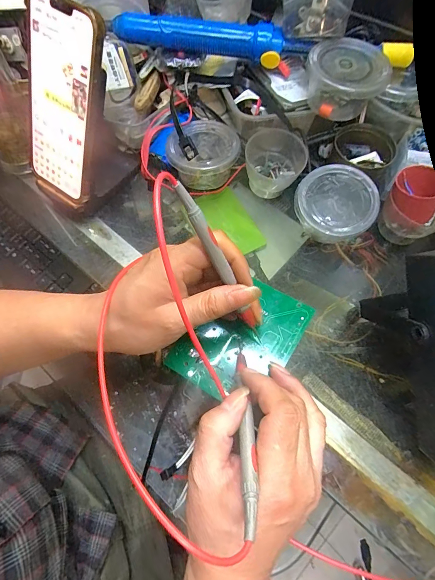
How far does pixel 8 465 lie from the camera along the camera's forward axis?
34.0cm

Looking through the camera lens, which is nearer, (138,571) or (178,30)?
(178,30)

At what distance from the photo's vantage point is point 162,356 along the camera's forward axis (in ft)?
1.353

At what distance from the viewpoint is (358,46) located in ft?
1.088

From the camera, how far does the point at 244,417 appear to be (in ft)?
0.727

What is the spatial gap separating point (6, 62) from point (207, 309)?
1.300 feet

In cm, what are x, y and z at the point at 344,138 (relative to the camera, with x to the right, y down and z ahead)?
(14.7, -17.5, 38.2)

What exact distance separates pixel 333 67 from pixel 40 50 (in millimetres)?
271

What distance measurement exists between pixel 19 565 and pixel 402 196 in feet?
1.620

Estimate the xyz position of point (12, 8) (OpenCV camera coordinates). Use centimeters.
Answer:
(-22.2, -30.4, 35.6)

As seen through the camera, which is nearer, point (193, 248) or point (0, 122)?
point (193, 248)

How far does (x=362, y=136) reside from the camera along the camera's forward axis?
0.379m

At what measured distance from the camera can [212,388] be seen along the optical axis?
0.900ft

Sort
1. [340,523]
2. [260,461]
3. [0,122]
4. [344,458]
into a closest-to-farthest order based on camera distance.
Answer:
[260,461] → [344,458] → [0,122] → [340,523]

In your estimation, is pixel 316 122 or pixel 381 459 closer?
pixel 381 459

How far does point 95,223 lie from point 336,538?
1.091 metres

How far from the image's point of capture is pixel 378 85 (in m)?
0.308

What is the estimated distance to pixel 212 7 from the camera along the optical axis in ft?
1.206

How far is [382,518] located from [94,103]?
16.74 inches

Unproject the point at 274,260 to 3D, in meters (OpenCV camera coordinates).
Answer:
(0.067, -0.034, 0.384)

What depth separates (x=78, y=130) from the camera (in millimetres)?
305

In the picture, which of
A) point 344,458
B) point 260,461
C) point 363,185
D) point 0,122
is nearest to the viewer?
point 260,461

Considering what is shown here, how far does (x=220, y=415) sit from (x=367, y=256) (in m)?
0.294
